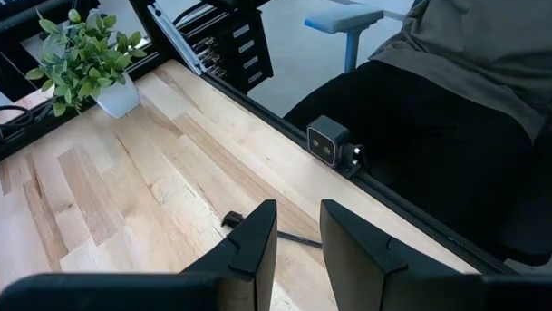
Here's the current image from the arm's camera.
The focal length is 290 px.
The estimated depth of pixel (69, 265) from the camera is 0.34 m.
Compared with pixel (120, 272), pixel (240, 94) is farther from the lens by 0.16 m.
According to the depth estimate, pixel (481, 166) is 0.50 m from the camera.
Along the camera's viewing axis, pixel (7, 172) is 0.47 m out.
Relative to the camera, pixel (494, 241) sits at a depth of 0.48 m.
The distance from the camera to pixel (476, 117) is 0.55 m.
